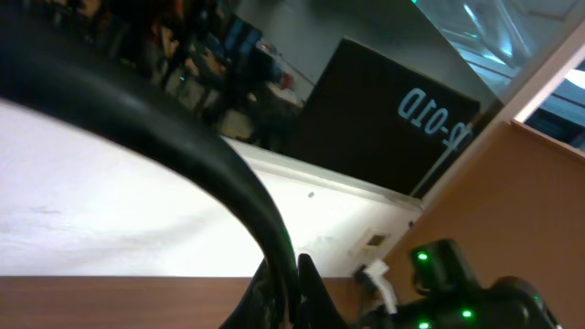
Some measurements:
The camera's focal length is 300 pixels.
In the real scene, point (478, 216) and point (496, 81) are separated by 17.3 in, point to point.
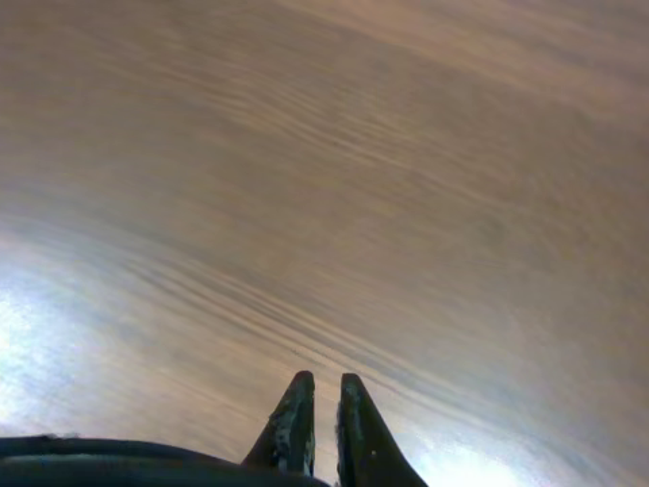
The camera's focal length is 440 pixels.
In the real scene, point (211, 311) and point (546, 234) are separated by 11.5 in, point to point.
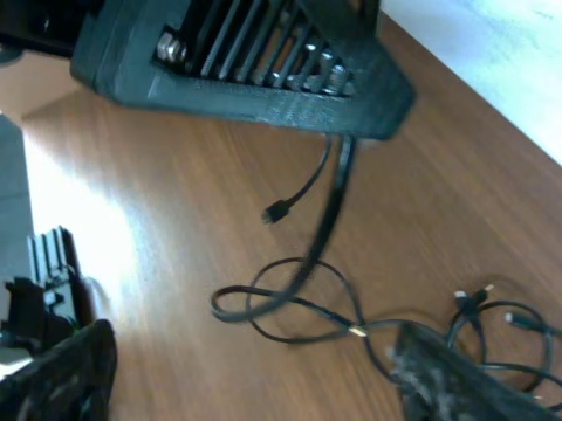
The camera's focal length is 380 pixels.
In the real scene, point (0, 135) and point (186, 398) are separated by 90.2 in, point to point.
